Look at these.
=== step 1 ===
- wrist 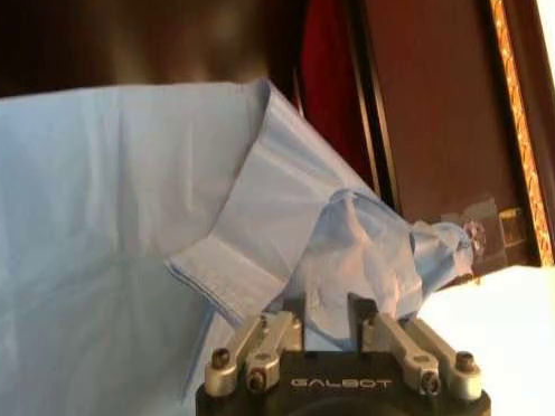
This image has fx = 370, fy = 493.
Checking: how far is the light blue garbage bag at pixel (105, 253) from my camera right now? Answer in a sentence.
From the viewpoint of this photo, the light blue garbage bag at pixel (105, 253) is 30 centimeters away.

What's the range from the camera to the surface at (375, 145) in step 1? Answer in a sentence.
The estimated depth of the surface at (375, 145) in step 1 from the camera is 35 centimeters.

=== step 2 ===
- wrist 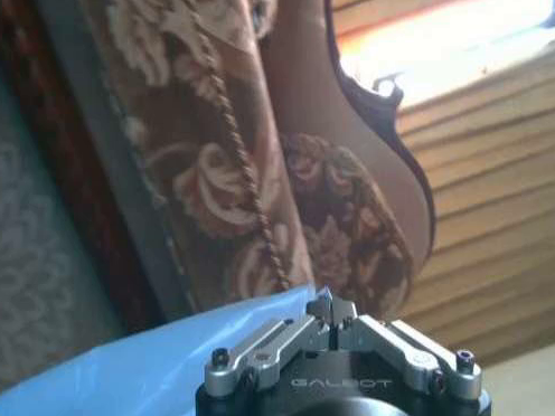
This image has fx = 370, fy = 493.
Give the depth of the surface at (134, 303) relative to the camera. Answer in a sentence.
The range from the camera to the surface at (134, 303) is 76 centimeters.

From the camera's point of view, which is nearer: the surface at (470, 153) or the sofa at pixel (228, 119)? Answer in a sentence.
Of the sofa at pixel (228, 119) and the surface at (470, 153), the one nearer the lens is the sofa at pixel (228, 119).

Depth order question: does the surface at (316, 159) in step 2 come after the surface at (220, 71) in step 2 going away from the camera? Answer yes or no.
Yes.

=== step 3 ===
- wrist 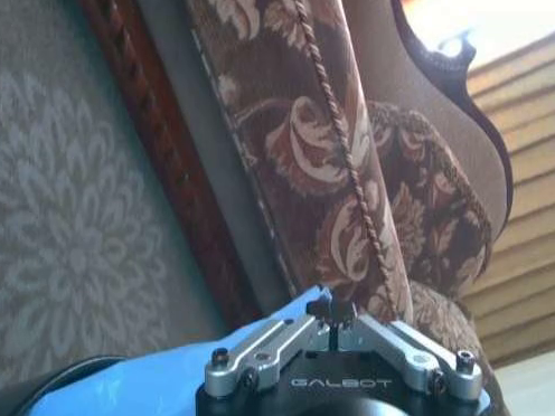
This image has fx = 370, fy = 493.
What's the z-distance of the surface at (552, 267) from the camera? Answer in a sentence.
From where the picture was taken, the surface at (552, 267) is about 245 centimeters away.

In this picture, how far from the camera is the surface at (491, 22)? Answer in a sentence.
The camera is separated from the surface at (491, 22) by 185 centimeters.

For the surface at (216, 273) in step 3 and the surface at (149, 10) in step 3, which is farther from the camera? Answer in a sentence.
Checking the surface at (216, 273) in step 3 against the surface at (149, 10) in step 3, the farther from the camera turns out to be the surface at (216, 273) in step 3.

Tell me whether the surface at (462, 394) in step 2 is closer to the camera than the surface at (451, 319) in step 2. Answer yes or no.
Yes.

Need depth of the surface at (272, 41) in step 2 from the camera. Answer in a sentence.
The z-distance from the camera to the surface at (272, 41) in step 2 is 131 centimeters.

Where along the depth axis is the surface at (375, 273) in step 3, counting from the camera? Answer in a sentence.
Looking through the camera, the surface at (375, 273) in step 3 is about 67 centimeters away.

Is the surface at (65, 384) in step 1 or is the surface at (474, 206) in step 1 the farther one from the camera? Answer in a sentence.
Between the surface at (65, 384) in step 1 and the surface at (474, 206) in step 1, the one lying at greater depth is the surface at (474, 206) in step 1.

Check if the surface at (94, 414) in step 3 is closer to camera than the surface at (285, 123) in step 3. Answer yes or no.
Yes.

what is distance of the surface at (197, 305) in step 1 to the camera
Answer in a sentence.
The estimated depth of the surface at (197, 305) in step 1 from the camera is 30 centimeters.

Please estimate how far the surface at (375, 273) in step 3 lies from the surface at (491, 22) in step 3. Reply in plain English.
Straight-line distance, the surface at (375, 273) in step 3 to the surface at (491, 22) in step 3: 176 centimeters.

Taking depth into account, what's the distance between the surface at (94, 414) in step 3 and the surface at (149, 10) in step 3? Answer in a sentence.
The direct distance between the surface at (94, 414) in step 3 and the surface at (149, 10) in step 3 works out to 51 centimeters.

